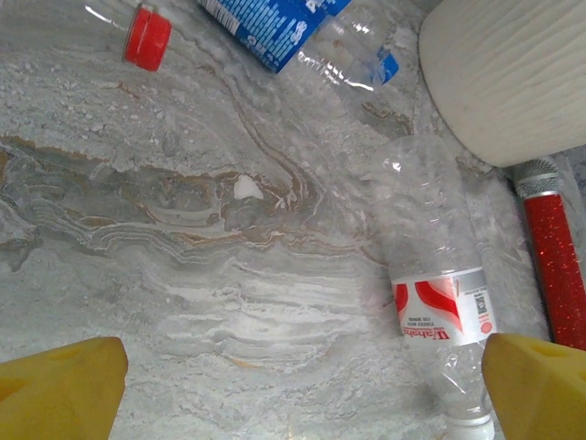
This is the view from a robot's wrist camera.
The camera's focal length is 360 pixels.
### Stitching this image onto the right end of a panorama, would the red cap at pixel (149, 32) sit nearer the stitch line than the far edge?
Yes.

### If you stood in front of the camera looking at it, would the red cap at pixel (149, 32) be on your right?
Yes.

